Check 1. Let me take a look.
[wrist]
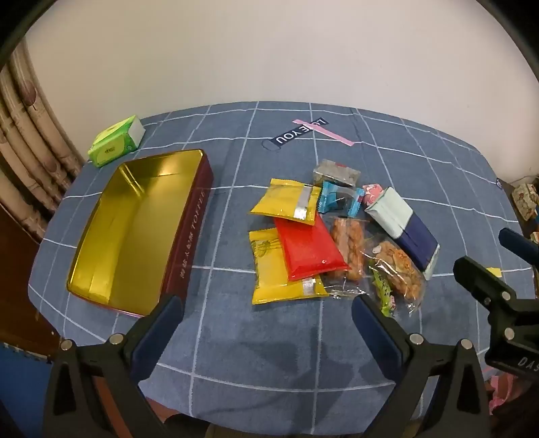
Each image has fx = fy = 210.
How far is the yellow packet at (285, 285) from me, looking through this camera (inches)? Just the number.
7.3
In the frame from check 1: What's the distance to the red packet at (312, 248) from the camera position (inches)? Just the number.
8.1
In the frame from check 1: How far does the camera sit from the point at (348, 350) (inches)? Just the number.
6.6
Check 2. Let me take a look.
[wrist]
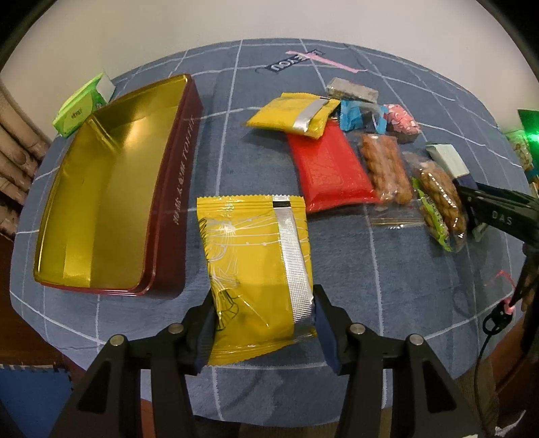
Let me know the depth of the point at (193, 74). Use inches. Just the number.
10.6
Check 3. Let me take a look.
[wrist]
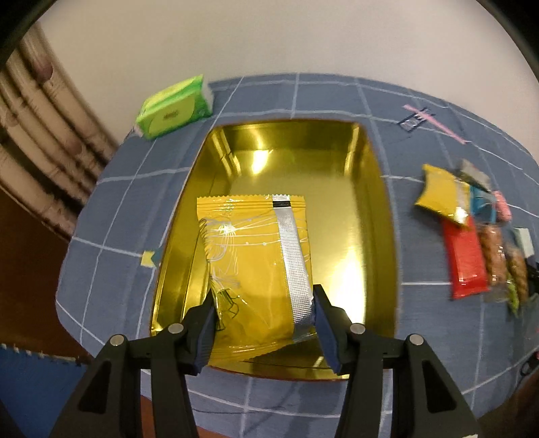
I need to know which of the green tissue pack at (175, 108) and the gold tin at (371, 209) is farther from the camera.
green tissue pack
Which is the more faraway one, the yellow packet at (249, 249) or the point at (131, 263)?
point at (131, 263)
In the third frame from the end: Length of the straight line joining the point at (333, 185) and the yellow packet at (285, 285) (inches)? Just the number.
5.7
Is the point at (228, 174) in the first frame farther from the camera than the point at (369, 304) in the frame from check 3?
yep
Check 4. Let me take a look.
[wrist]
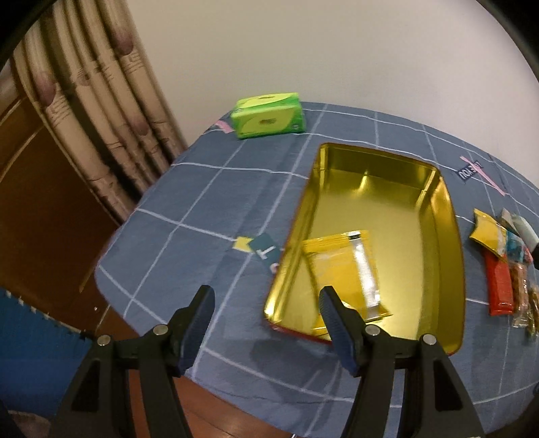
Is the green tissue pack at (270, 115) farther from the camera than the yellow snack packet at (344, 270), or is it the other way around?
green tissue pack
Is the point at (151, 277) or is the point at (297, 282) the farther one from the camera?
point at (151, 277)
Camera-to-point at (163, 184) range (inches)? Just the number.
13.8
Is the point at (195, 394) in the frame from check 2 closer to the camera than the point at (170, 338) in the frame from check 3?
nope
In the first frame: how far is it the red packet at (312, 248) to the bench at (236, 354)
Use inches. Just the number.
5.3
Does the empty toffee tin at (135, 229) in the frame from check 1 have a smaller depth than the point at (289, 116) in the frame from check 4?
yep
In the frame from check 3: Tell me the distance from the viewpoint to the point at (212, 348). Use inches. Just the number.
3.2
